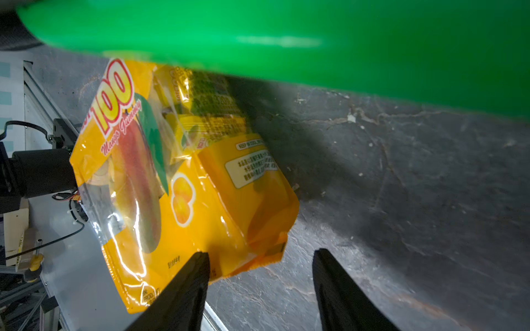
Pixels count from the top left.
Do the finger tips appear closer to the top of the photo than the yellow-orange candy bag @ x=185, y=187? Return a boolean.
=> False
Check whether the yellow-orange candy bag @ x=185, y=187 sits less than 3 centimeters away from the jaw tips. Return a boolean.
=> False
